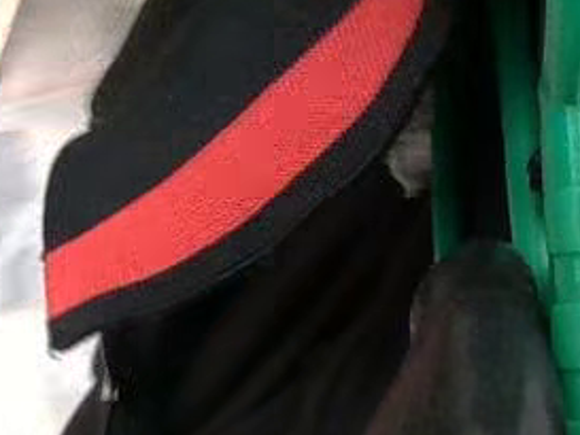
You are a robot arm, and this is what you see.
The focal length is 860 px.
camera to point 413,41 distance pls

about 3.3 inches

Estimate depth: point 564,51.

about 2.8 inches

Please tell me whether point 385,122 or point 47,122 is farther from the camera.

point 47,122

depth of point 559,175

about 2.8 inches

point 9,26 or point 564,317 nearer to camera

point 564,317

